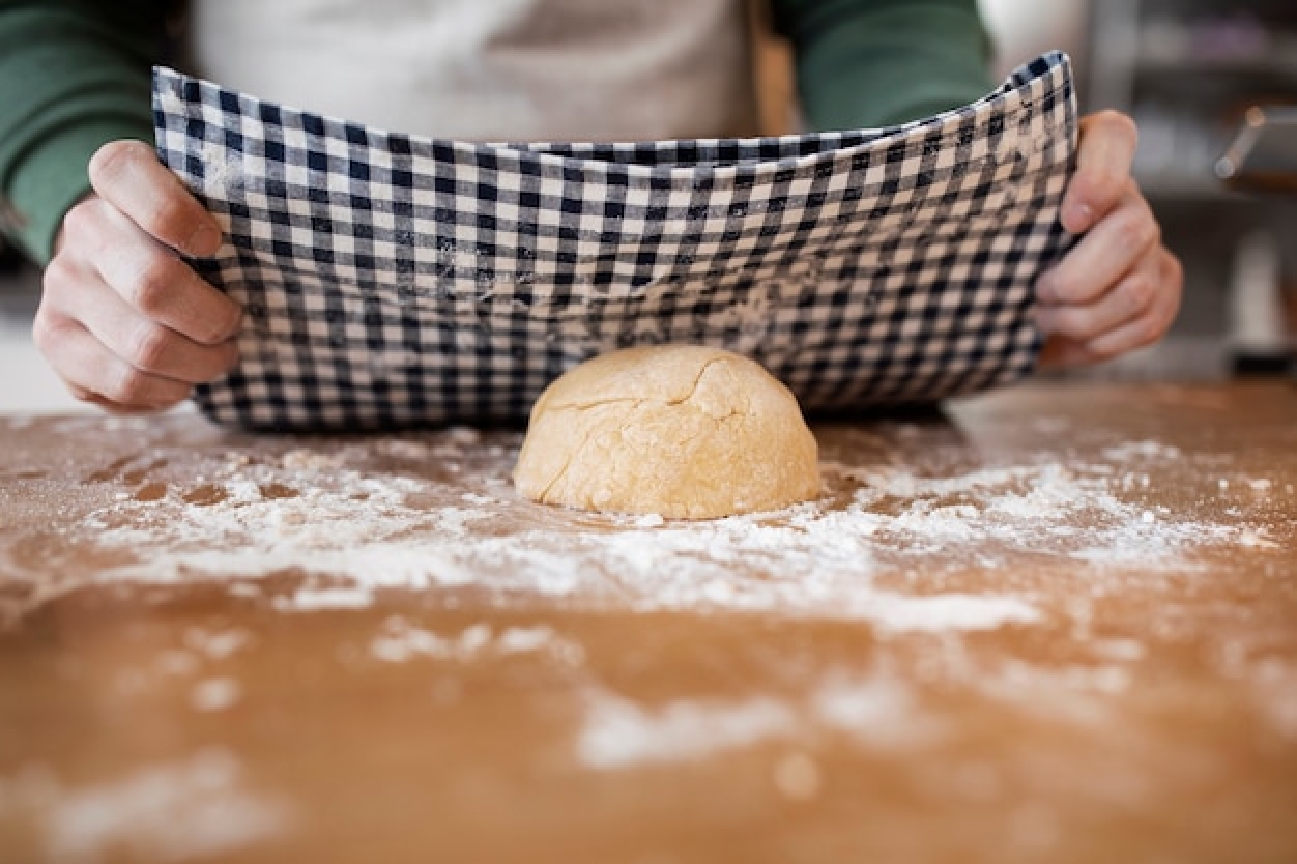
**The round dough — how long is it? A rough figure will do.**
97 millimeters

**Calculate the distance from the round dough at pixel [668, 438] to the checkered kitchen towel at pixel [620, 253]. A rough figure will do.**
65 millimeters

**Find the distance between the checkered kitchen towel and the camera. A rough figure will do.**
552 millimeters

